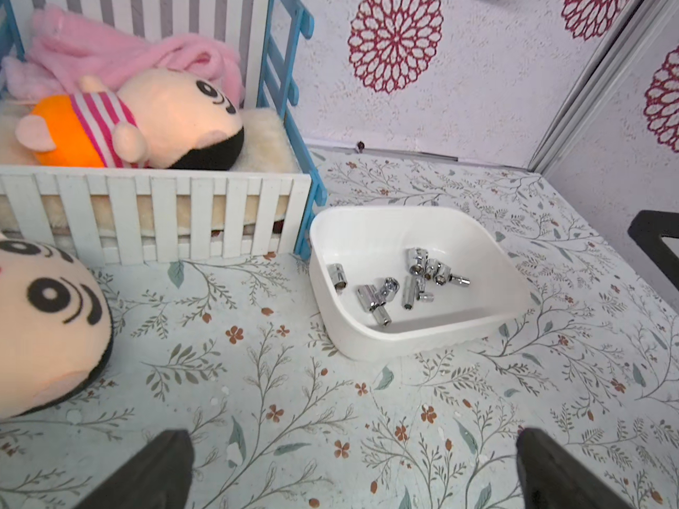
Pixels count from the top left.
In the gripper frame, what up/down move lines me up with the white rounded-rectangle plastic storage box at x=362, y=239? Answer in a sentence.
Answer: The gripper's vertical error to the white rounded-rectangle plastic storage box at x=362, y=239, expressed in its own frame, is 3.7 in down.
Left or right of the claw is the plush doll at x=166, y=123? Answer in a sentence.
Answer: In this image, the plush doll at x=166, y=123 sits on the gripper's left.
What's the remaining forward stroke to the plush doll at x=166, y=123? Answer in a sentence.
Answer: Depth-wise, along the approach, the plush doll at x=166, y=123 lies in front of the fingers by 10.1 in.
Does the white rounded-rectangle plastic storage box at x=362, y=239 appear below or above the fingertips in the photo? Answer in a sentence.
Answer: The white rounded-rectangle plastic storage box at x=362, y=239 appears above the fingertips in the photo.
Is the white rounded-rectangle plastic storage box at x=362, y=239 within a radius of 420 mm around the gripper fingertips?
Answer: Yes
